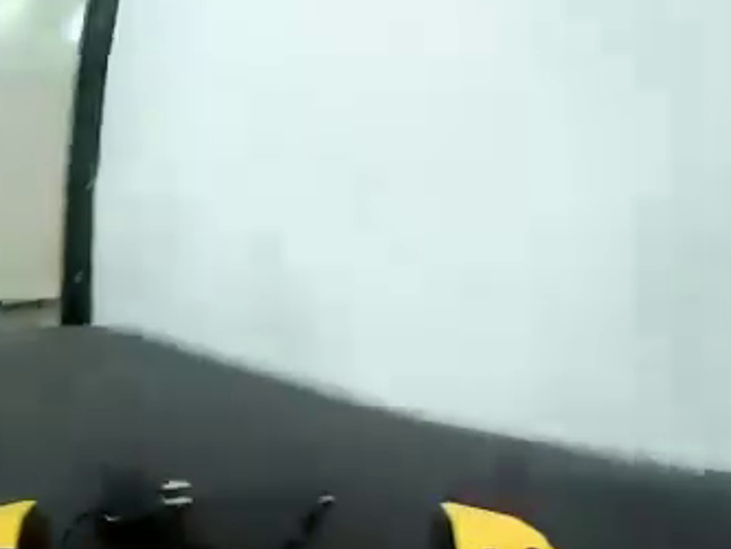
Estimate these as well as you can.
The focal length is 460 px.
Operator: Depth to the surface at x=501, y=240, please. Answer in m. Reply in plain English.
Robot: From where the picture was taken, the surface at x=501, y=240 is about 0.490 m away.
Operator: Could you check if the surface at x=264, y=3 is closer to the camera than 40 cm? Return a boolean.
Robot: False
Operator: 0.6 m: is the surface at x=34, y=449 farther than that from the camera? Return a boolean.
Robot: False
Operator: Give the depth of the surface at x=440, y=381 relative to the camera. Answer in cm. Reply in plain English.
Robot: The distance between the lens and the surface at x=440, y=381 is 52.5 cm.
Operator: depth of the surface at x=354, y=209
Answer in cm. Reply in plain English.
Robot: From the viewpoint of this photo, the surface at x=354, y=209 is 56.5 cm away.
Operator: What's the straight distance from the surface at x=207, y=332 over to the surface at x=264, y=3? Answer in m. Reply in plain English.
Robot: The 3D distance between the surface at x=207, y=332 and the surface at x=264, y=3 comes to 0.523 m.
